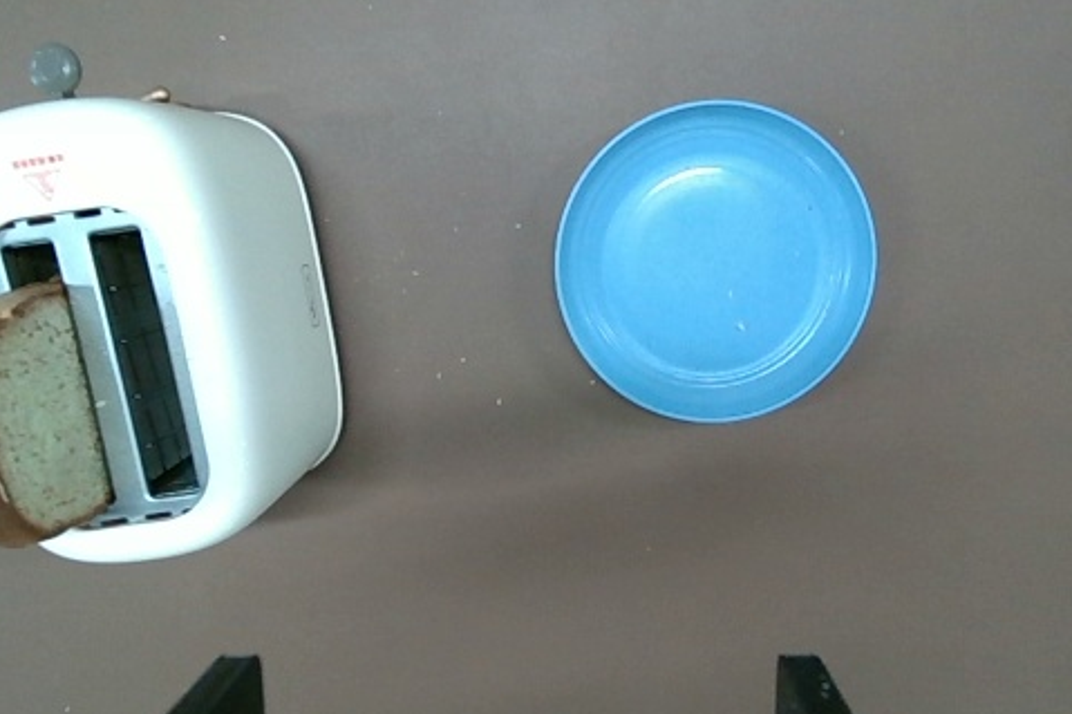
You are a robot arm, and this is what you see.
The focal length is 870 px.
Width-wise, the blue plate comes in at 20.1 centimeters.
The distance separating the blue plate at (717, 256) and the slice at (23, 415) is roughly 38.3 centimeters.
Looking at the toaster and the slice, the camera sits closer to the slice.
